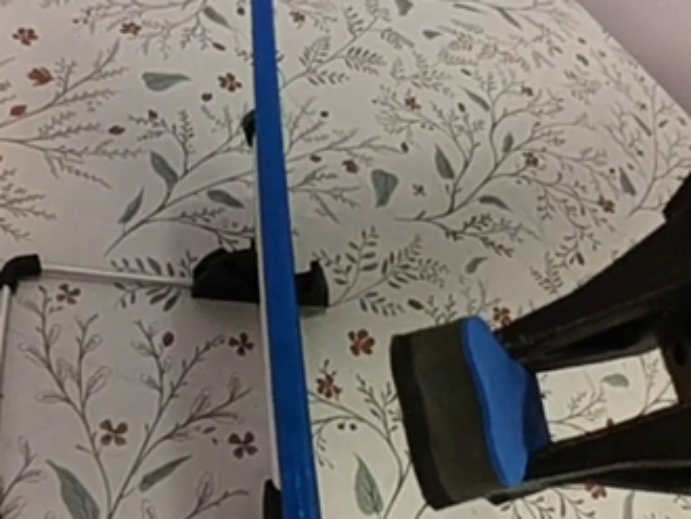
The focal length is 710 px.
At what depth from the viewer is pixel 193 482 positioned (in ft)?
1.03

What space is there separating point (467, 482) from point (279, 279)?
0.05 meters

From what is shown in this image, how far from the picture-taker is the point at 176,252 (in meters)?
0.38

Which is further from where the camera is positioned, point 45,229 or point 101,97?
point 101,97

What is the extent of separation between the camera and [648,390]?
17.97 inches

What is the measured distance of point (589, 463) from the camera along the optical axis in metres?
0.15

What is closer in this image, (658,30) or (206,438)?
(206,438)

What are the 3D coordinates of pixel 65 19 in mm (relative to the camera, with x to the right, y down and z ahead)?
(-191, -162, 443)

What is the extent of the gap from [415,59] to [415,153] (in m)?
0.11

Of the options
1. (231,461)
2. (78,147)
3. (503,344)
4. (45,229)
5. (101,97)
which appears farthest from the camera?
(101,97)

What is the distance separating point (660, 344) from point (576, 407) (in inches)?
9.43

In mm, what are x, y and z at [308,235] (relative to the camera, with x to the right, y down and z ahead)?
(-22, -14, 419)

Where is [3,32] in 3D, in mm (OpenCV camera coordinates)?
(-225, -148, 416)

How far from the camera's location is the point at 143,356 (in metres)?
0.34

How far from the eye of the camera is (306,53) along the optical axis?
51.5 centimetres

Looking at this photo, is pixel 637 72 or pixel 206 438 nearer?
pixel 206 438

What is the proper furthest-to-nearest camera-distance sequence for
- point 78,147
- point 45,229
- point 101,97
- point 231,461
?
1. point 101,97
2. point 78,147
3. point 45,229
4. point 231,461

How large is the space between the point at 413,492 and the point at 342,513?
42mm

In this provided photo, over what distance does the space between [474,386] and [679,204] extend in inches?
3.86

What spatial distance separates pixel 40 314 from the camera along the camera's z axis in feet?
1.08

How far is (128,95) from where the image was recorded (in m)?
0.43

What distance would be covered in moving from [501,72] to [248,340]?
0.37 meters

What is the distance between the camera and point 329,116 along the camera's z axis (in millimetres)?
485
